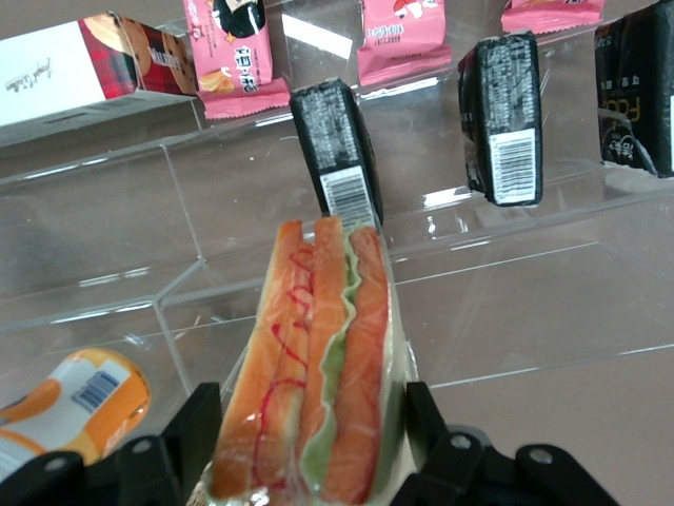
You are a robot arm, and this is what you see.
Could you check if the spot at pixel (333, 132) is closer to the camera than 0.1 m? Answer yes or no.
no
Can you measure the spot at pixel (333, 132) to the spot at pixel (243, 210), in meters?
0.176
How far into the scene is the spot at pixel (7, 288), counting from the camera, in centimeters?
37.4
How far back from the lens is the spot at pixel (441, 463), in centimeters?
9.2
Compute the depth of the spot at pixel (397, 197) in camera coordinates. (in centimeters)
32.7
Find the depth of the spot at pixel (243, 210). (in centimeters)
34.0
